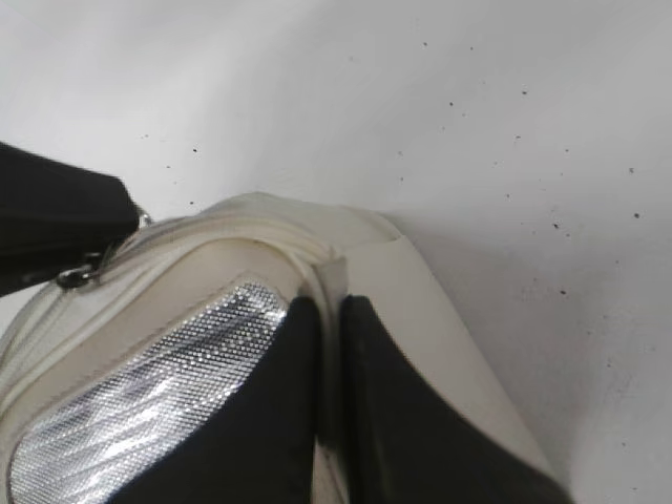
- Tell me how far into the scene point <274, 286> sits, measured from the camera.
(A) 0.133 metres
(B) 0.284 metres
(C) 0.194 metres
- A
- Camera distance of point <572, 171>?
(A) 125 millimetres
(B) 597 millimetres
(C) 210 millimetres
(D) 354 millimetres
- C
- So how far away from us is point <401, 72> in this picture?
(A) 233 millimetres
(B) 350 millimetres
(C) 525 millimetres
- A
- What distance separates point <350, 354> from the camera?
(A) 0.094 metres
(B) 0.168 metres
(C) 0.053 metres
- A
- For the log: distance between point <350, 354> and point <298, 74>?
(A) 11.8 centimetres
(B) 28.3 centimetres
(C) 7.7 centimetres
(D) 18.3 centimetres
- D
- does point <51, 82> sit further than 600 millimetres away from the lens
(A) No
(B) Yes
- A
